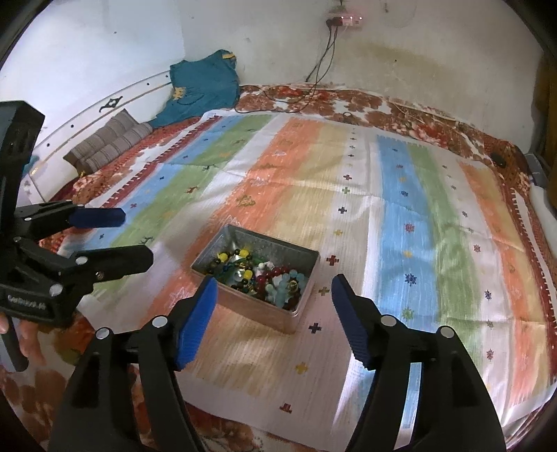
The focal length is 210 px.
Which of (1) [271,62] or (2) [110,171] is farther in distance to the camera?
(1) [271,62]

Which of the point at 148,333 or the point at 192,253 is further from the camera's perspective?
the point at 192,253

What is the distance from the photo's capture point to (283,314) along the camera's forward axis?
0.207m

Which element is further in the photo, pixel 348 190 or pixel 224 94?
pixel 224 94

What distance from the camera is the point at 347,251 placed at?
0.329m

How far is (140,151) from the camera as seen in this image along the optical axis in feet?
2.119

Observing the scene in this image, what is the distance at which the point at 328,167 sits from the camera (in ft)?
1.608

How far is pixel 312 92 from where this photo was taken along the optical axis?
0.882 meters

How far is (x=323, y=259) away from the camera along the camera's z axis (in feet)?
1.075

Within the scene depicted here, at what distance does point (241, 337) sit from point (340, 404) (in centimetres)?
14.7

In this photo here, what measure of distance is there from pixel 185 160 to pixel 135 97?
2.314 feet

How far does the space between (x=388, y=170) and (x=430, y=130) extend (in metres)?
0.462

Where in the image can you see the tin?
(306, 274)

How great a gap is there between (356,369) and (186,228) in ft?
1.160

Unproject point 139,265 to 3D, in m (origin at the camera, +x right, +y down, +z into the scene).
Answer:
(-0.083, 0.023, 0.108)

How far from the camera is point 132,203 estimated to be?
0.436 meters

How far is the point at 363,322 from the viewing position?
7.8cm

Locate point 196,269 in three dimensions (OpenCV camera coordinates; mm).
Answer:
(-103, 53, 253)
